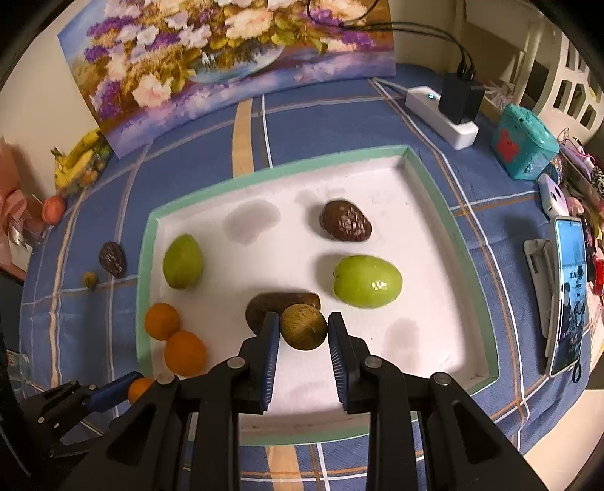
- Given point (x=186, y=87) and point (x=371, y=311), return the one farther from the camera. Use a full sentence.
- Of point (x=186, y=87) and point (x=371, y=311), the more distant from the viewpoint is point (x=186, y=87).
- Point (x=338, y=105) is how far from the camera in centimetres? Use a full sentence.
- Along the camera's viewing axis, point (x=338, y=105) is 28.6 centimeters out.
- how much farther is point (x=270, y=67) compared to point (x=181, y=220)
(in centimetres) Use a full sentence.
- Relative to the camera, point (x=270, y=67) is deeper than point (x=181, y=220) by 4.7 centimeters.
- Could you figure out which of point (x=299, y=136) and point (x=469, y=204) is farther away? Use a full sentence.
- As for point (x=299, y=136) and point (x=469, y=204), the farther away is point (x=299, y=136).
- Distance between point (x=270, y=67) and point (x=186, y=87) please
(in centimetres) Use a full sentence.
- The vector from point (x=270, y=67) to point (x=186, y=87) has a length of 15.2 centimeters.
